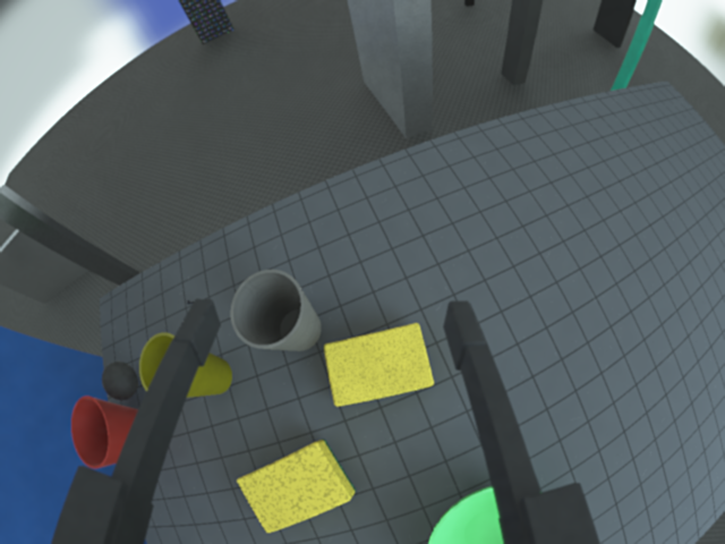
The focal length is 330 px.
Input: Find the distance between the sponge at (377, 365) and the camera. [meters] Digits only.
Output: 0.317
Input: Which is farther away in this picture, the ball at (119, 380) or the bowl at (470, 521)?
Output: ball
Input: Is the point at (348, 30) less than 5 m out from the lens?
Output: yes
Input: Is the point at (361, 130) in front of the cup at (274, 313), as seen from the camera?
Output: no
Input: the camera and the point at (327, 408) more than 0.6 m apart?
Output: no
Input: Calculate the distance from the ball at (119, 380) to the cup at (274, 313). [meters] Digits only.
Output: 0.247
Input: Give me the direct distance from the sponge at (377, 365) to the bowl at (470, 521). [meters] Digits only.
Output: 0.207
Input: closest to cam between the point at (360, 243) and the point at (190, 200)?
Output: point at (360, 243)
